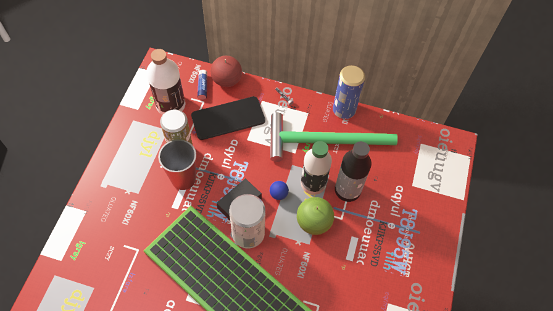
In the real scene, the can at pixel [349, 91] and the battery at pixel [202, 84] are separated by 0.34 m, point to point.
In the real scene, pixel [139, 76] and the cup at pixel [178, 160] are separated by 0.27 m, point to point.
In the real scene, pixel [251, 34] and the hammer at pixel [315, 136] are separated by 0.64 m, point to point.
In the real scene, pixel [178, 203] and pixel [244, 66] are separated by 0.84 m, point to point.
